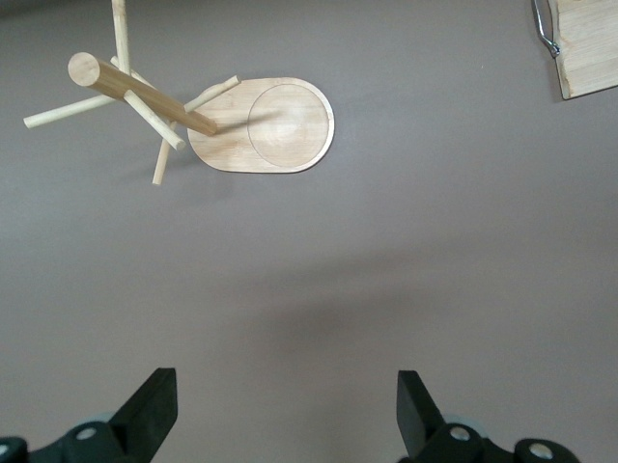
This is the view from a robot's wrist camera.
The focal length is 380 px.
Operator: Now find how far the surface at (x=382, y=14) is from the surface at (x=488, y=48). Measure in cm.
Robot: About 15.5 cm apart.
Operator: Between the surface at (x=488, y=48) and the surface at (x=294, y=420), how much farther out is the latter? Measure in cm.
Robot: The gap is 8.5 cm.
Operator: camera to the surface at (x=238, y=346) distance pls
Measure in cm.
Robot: Approximately 59.5 cm.
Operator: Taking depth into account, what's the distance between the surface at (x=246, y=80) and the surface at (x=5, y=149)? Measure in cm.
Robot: It comes to 39.1 cm.
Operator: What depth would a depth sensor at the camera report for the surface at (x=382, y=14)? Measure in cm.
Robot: 52.2 cm.
